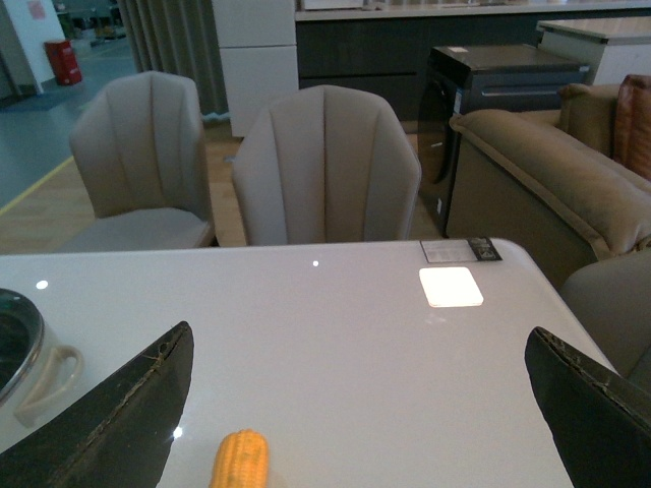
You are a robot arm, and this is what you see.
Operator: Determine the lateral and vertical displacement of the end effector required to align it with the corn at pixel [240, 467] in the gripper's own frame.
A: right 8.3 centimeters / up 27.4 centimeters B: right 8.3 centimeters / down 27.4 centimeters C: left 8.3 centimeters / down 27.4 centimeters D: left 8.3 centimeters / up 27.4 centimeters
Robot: C
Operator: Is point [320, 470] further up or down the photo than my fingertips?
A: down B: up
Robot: A
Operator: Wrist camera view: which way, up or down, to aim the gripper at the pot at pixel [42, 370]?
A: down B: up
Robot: A
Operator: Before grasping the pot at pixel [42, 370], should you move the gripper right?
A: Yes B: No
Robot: B
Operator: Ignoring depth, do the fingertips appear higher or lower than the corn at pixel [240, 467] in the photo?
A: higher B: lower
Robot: A
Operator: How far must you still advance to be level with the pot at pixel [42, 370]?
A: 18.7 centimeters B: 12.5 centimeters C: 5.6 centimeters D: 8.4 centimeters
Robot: A
